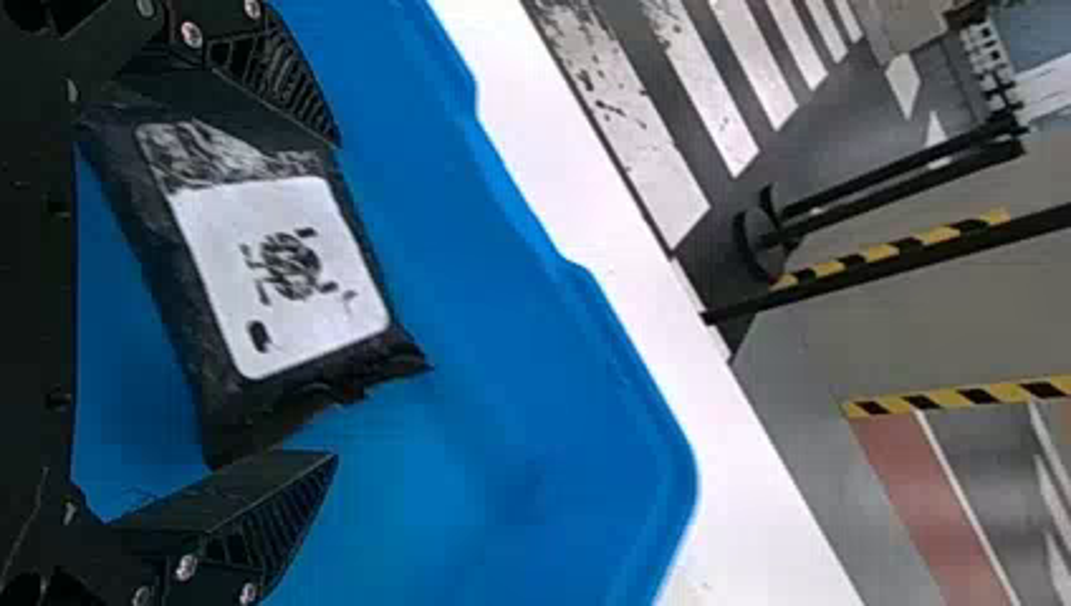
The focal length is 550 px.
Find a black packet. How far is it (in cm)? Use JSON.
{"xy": [195, 152], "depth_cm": 18.1}
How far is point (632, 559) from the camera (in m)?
0.219
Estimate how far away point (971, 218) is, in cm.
186.8
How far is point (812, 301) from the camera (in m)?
2.235
